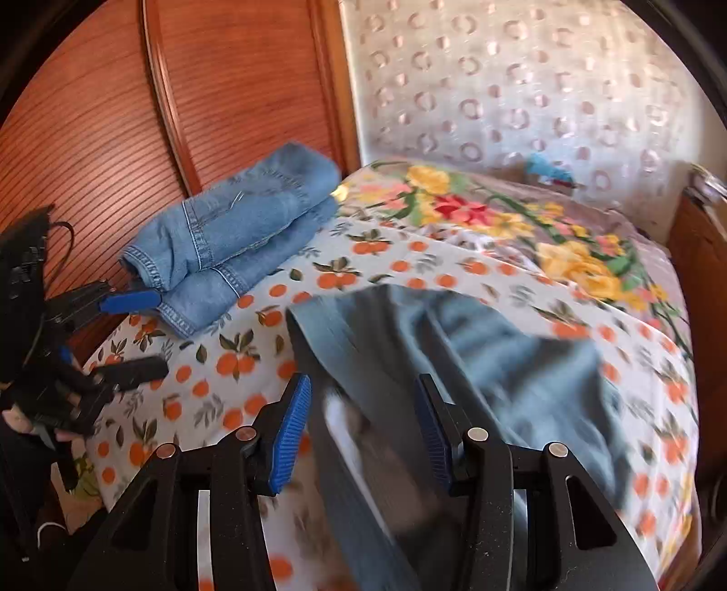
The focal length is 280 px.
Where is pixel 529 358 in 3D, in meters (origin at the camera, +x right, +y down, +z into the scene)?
(0.121, 0.035, 0.176)

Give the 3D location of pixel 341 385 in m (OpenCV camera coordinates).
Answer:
(-0.012, 0.050, 0.182)

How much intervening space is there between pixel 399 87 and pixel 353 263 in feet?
6.202

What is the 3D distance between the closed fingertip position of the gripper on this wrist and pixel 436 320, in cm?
9.3

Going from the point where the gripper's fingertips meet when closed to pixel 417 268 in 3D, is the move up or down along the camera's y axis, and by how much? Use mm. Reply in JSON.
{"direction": "up", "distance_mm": 81}

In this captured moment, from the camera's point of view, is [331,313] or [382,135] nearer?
[331,313]

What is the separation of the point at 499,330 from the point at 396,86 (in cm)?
202.5

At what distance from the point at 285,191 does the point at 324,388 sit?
23.5 centimetres

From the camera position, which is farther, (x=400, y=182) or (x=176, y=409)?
(x=400, y=182)

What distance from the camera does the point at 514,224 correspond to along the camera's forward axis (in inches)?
31.89

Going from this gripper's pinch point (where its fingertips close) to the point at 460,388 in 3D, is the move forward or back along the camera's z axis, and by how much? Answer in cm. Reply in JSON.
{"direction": "forward", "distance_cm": 2.8}

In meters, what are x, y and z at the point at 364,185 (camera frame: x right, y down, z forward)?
(0.016, -0.475, 1.018)

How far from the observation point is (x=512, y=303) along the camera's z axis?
10.22 inches

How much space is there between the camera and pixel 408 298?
222mm

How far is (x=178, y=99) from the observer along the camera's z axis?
0.485 meters

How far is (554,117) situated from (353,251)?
5.812 feet

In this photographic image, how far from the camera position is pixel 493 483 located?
5.4 centimetres

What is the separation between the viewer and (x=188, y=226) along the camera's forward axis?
0.249 m

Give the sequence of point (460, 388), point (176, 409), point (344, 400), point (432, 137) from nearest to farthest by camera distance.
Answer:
point (460, 388)
point (344, 400)
point (176, 409)
point (432, 137)

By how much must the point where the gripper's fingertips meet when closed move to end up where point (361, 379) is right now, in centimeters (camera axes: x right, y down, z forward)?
(0.0, 1.0, 5.4)

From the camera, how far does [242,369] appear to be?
23.8 centimetres

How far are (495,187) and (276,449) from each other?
124.4 cm

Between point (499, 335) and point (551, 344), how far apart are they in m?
0.048

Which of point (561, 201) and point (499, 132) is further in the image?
point (499, 132)

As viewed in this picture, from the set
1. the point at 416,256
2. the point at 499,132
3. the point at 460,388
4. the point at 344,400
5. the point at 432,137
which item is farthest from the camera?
the point at 432,137

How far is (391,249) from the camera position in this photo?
343 mm

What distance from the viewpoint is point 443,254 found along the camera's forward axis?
325mm
